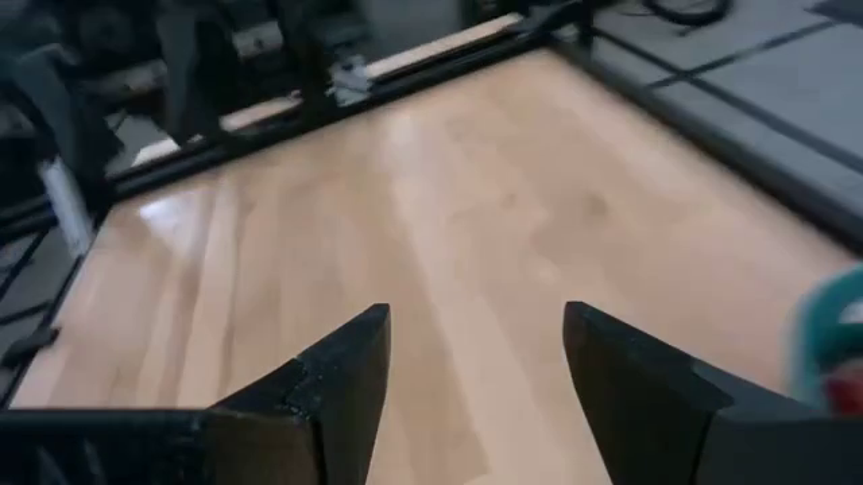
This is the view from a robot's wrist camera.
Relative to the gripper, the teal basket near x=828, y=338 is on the right.
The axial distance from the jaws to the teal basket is 7.1 centimetres.
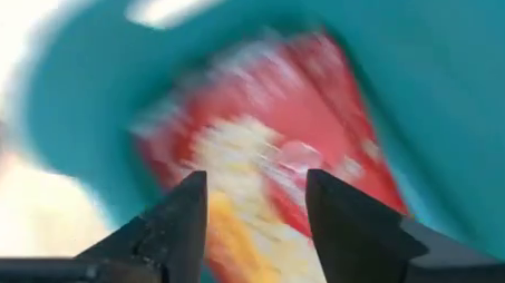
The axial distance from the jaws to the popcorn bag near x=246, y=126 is 9.0 centimetres.
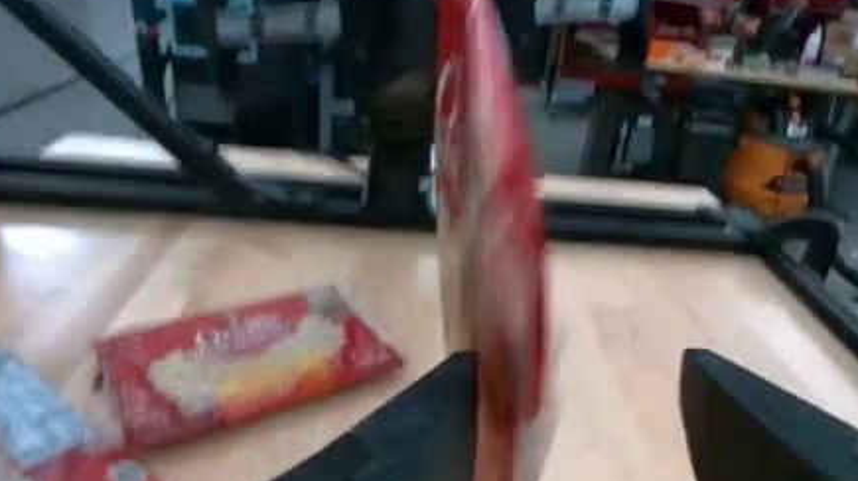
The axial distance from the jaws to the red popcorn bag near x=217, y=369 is 21.6 centimetres.
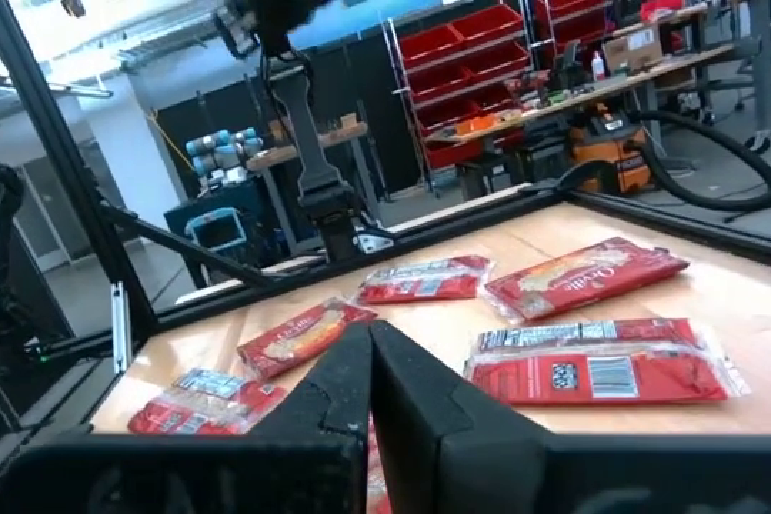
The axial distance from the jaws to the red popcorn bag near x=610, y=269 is 33.0 centimetres.
